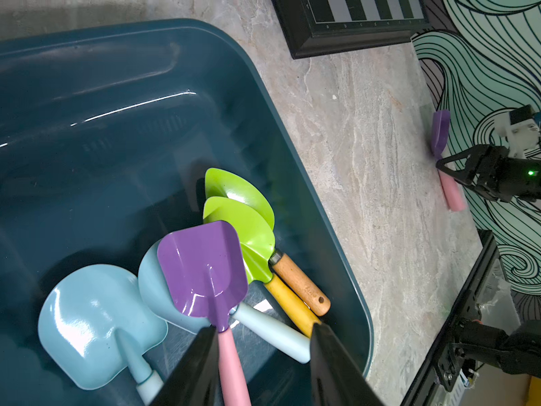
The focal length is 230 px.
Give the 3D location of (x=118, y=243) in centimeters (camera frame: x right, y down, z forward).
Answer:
(-13.2, 3.3, 19.3)

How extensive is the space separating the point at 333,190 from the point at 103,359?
0.306m

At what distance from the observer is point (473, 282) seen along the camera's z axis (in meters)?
0.525

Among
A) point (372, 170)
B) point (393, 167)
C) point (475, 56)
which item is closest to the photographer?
point (372, 170)

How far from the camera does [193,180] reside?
230mm

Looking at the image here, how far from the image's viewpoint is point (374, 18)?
0.372 m

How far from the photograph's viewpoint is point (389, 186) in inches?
16.03

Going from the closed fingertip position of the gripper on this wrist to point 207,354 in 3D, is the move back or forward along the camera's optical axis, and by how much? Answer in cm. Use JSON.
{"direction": "back", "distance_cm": 1.8}

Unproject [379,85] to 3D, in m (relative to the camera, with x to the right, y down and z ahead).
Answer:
(0.202, -0.204, 0.429)

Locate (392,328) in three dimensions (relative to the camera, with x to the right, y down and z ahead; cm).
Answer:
(19.5, 18.9, 37.0)

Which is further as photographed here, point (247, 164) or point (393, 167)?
point (393, 167)

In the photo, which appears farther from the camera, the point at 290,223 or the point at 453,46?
the point at 453,46

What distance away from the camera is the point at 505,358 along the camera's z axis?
389 mm

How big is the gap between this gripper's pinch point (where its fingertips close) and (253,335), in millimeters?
173

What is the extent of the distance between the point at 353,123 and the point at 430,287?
32.6 centimetres

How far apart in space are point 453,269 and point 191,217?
554mm

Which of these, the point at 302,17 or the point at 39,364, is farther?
the point at 302,17

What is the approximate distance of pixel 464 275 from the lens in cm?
51.5

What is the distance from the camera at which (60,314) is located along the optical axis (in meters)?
0.162

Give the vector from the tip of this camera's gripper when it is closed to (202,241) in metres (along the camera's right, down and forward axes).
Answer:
(-0.055, -0.021, 0.096)

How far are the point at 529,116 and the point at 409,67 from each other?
21.7 centimetres

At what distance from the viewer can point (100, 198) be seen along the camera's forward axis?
189mm

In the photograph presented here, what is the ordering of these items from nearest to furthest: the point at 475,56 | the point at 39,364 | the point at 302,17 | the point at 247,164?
the point at 39,364
the point at 247,164
the point at 302,17
the point at 475,56

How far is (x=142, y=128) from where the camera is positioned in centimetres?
21.0

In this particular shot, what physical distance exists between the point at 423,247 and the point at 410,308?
0.367 feet

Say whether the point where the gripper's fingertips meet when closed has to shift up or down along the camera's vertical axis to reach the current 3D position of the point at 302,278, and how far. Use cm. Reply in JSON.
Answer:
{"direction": "down", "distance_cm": 2.8}

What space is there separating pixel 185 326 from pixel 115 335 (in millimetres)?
54
